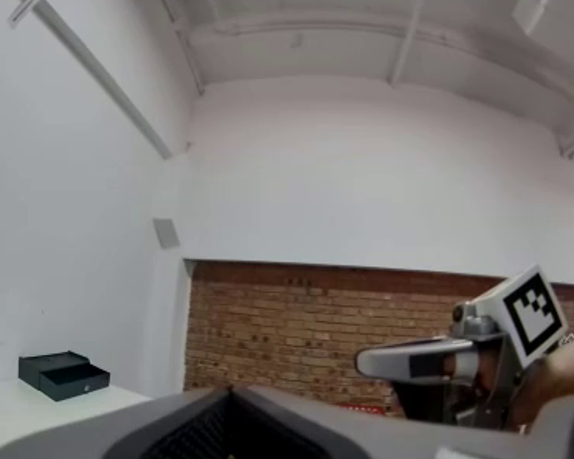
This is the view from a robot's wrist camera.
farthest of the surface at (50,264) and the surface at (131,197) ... The surface at (131,197)
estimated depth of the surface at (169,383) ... 118 cm
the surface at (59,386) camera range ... 36 cm
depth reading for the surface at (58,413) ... 30 cm
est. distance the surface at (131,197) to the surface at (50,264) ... 64 cm
